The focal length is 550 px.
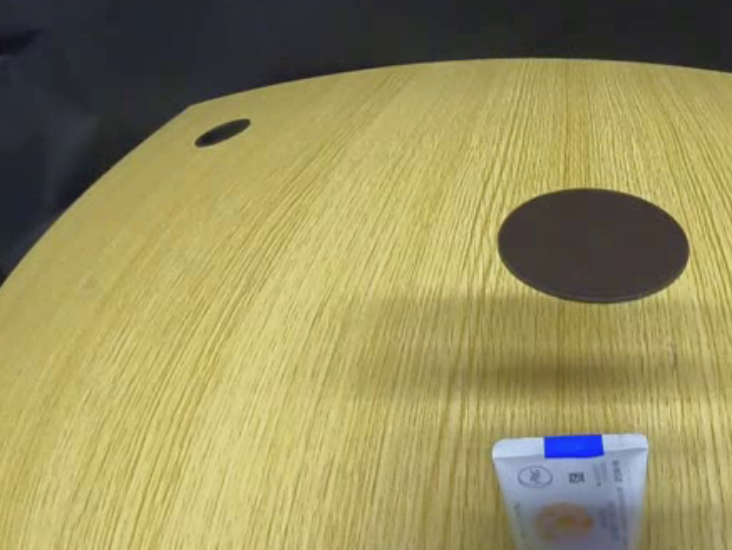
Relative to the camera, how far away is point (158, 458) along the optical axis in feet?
0.726

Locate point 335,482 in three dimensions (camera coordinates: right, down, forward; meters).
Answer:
(-0.015, 0.083, 0.186)

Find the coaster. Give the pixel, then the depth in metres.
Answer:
(593, 245), 0.248 metres

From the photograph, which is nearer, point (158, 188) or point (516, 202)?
point (516, 202)

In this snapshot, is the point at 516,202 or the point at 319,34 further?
the point at 319,34

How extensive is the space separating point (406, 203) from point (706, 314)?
18.1 centimetres

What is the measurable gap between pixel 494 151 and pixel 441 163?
3.6 centimetres

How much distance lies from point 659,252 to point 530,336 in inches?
3.46

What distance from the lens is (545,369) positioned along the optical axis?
198mm

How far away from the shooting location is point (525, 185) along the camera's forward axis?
0.996 feet

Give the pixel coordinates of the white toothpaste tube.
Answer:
(572, 522)

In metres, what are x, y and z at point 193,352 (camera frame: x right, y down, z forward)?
(-0.091, 0.038, 0.266)

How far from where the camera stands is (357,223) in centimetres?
31.1

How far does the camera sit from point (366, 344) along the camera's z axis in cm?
23.5

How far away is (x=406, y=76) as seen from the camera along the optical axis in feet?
1.658

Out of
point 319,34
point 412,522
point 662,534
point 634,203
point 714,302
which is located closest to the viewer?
point 662,534

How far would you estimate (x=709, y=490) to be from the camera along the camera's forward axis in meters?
0.138

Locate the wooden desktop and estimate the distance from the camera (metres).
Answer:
(186,463), 0.214 metres

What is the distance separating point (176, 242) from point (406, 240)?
0.170 metres

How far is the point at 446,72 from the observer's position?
493 mm
